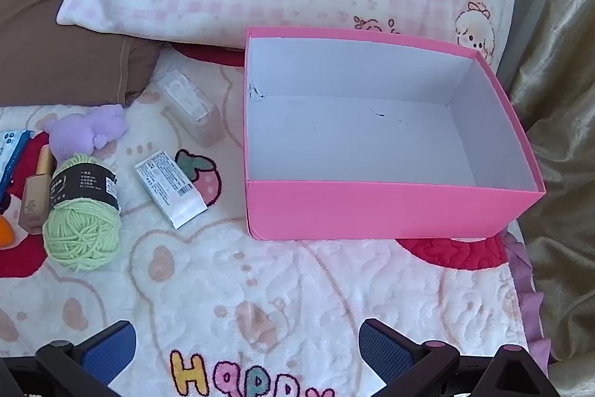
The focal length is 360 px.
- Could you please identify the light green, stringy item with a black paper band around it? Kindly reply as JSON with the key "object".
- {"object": "ball of yarn"}
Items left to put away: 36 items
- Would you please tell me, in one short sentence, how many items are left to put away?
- There are 36 items left to put away.
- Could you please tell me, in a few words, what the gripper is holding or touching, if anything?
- Nothing at all
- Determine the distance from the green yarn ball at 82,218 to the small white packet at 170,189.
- 99mm
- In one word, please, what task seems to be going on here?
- Packing
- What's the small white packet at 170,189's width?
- 42mm
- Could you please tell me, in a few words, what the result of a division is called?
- The quotient
